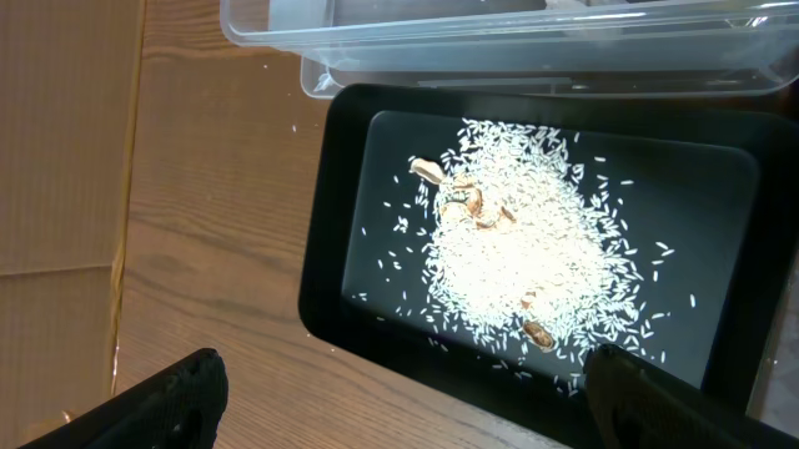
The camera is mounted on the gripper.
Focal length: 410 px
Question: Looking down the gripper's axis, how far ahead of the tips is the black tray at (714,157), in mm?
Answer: ~142 mm.

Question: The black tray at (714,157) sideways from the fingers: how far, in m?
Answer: 0.170 m right.

